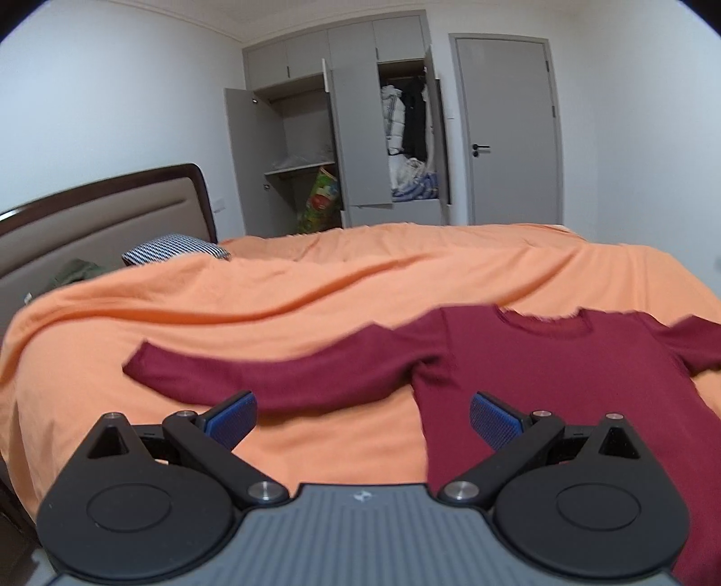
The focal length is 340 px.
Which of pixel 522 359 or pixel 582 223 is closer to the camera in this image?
pixel 522 359

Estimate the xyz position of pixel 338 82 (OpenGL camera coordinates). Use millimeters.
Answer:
(-227, 1990, -2439)

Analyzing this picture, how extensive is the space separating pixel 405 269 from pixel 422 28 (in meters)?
2.70

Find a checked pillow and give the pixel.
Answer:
[175, 248]

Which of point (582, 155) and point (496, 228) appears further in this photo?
point (582, 155)

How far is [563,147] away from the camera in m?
2.31

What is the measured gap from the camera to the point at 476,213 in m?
2.79

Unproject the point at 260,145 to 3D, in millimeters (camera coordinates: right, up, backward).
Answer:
(-1024, 1624, -2922)

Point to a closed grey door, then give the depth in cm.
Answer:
[509,130], 238.7 cm

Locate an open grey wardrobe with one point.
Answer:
(342, 144)

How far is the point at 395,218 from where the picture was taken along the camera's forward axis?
9.522 ft

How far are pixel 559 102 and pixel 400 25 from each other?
1538 millimetres

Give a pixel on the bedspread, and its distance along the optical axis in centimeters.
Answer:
(315, 297), 67.6 centimeters

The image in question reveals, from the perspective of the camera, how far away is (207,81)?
2053 millimetres

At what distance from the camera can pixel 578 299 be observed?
571 millimetres

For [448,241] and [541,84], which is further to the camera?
[541,84]

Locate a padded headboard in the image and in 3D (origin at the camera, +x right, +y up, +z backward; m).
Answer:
[104, 226], at (-1.260, 0.404, -1.222)

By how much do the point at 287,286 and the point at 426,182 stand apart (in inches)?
94.24

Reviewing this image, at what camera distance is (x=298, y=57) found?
2.39 m

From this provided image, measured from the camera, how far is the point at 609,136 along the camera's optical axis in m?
1.90

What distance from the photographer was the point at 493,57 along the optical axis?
2.09 meters

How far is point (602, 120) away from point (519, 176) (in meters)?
0.99
